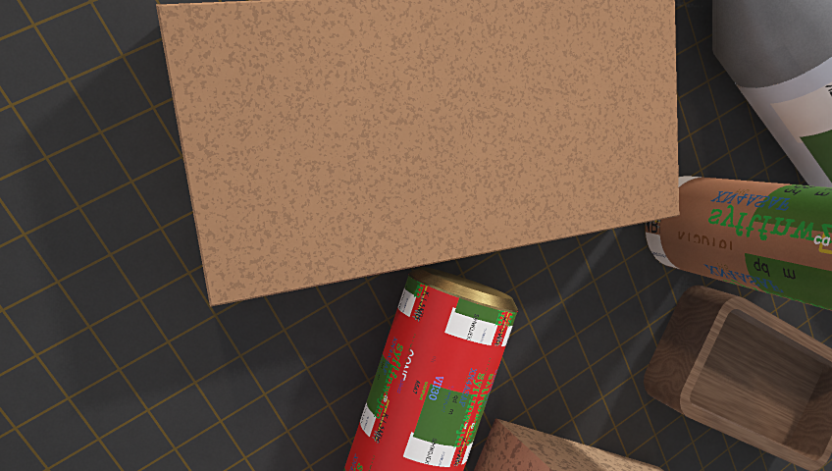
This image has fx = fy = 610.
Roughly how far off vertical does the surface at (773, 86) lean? Around 13°.
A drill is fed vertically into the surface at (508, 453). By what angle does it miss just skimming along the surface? Around 0°.
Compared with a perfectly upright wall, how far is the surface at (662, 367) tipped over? Around 0°.
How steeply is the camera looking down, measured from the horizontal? Around 68°.
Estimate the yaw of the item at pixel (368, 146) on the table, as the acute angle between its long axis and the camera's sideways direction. Around 6°.
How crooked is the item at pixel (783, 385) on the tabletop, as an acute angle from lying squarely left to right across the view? Around 27°.
